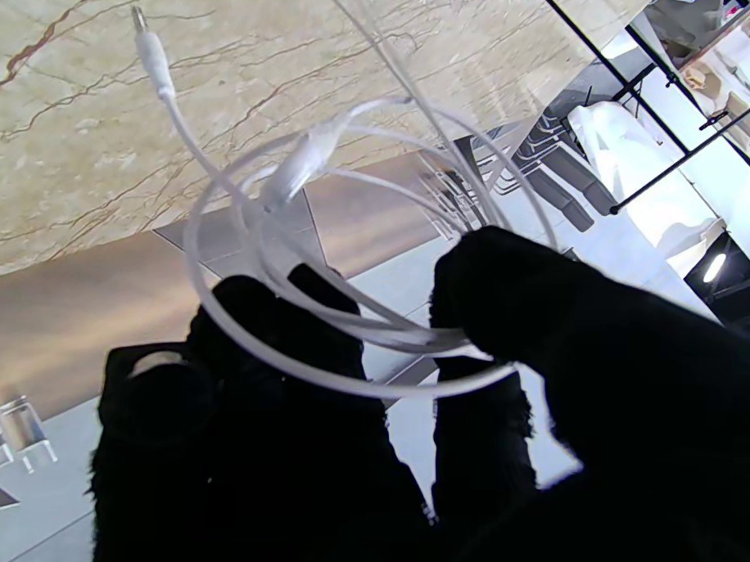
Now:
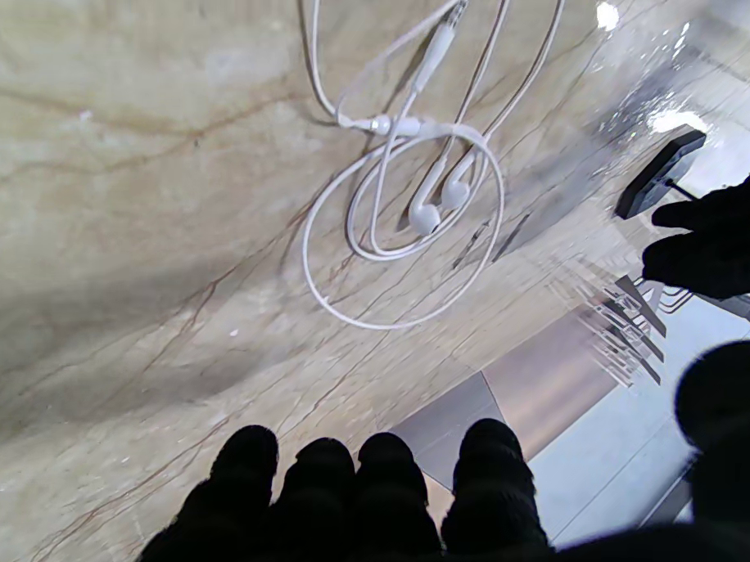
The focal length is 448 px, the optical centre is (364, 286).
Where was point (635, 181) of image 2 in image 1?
out of view
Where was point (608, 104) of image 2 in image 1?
out of view
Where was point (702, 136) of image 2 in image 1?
out of view
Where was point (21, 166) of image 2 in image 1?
out of view
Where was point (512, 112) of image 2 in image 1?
out of view
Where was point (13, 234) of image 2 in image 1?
out of view
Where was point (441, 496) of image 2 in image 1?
hidden
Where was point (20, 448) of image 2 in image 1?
out of view
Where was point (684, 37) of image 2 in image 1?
out of view
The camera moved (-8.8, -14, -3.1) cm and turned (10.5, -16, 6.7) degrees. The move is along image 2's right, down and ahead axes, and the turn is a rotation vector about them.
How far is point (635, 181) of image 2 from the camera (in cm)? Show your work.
Same point in image 1: out of view, so can't triangulate
Depth ≈ 40.8 cm
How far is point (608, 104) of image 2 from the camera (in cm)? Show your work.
Same point in image 1: out of view, so can't triangulate
Depth ≈ 26.5 cm
